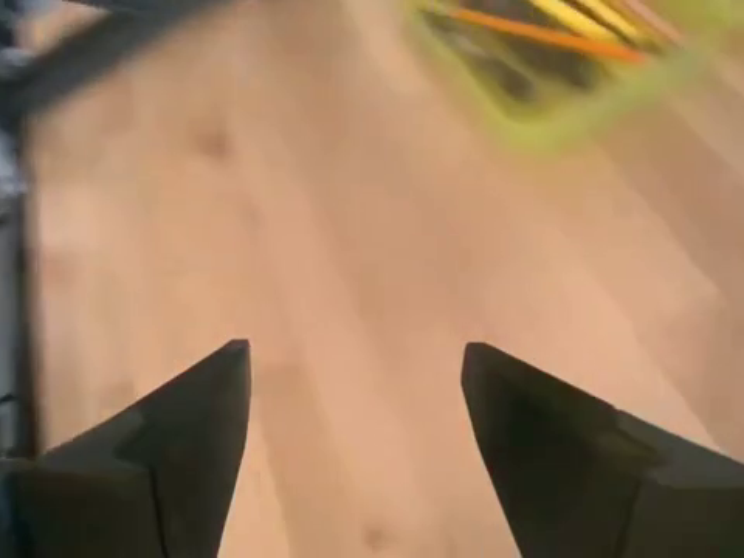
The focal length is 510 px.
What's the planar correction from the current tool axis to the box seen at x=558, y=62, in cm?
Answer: Adjust 16.8 cm to the right and 7.4 cm up.
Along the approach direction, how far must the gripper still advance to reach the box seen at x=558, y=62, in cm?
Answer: It's 29.4 cm.
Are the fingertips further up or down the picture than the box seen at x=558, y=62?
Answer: In the picture, the fingertips appear further down.
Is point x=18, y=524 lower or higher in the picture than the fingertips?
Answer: Point x=18, y=524 is lower in the picture.
